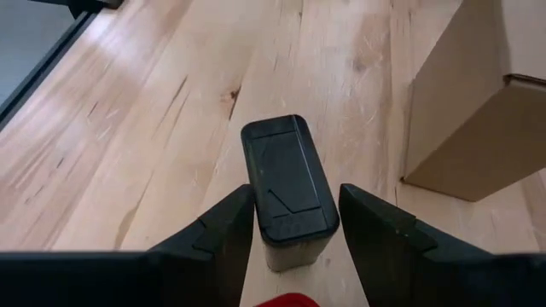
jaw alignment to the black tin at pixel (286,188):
0.5 centimeters left / 0.6 centimeters up
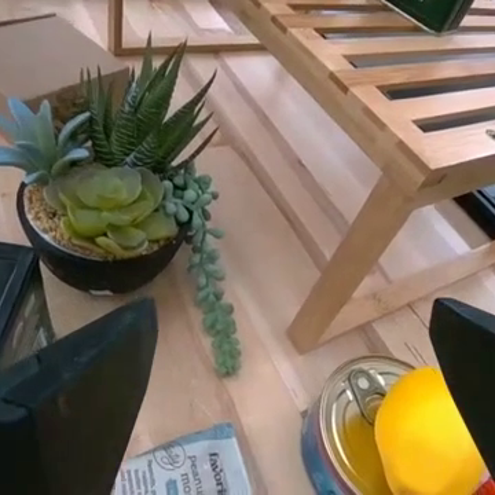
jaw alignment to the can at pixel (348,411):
4.0 centimeters right / 11.4 centimeters down
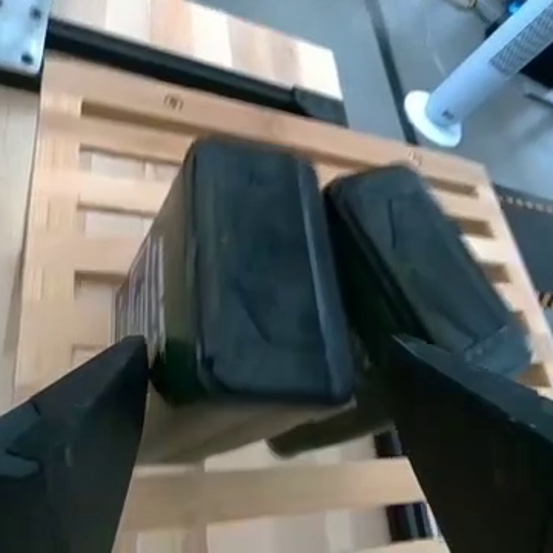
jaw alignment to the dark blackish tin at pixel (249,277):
0.4 centimeters left / 2.2 centimeters up
